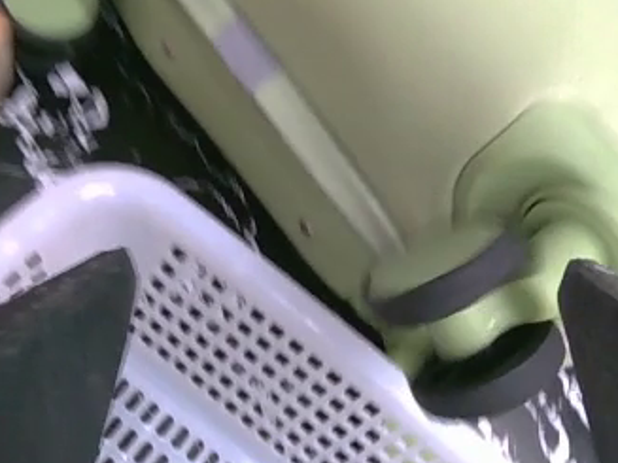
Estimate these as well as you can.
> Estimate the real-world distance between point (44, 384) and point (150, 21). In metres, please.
0.309 m
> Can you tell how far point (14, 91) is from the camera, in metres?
0.409 m
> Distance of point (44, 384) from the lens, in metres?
0.109 m
